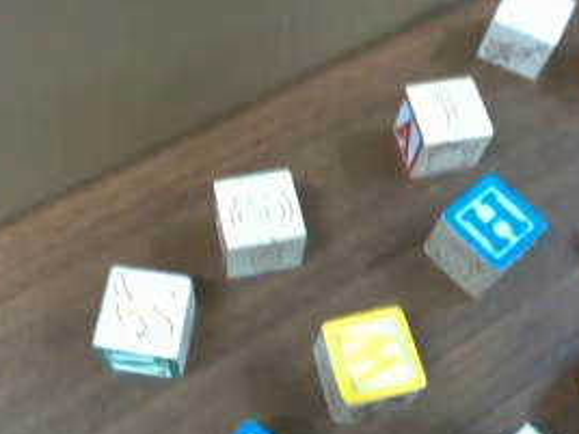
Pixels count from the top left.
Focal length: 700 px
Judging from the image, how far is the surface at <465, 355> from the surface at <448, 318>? 1.6 centimeters.
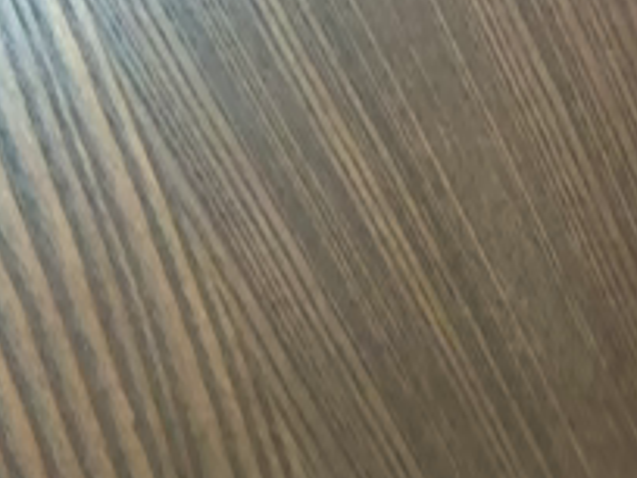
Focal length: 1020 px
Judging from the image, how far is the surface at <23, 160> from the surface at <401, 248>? 8.4 centimeters.
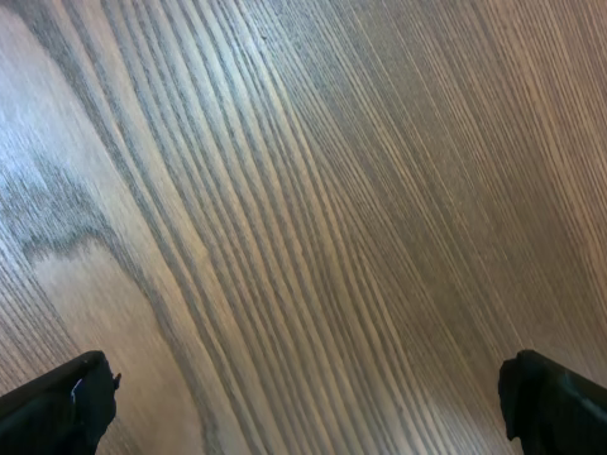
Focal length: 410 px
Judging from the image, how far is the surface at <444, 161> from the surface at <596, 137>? 9.7 centimeters.
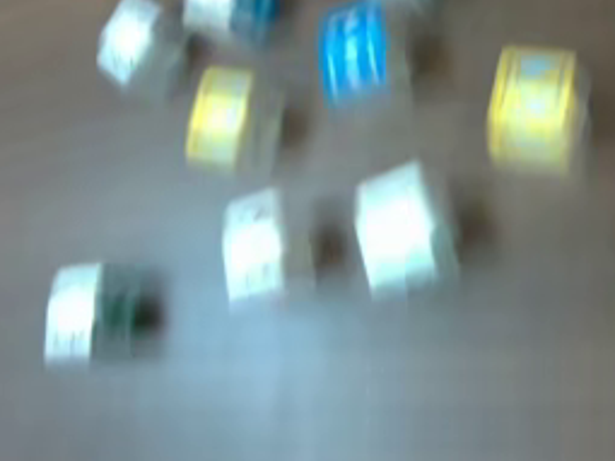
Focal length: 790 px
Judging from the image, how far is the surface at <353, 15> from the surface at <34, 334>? 25.1 centimeters.
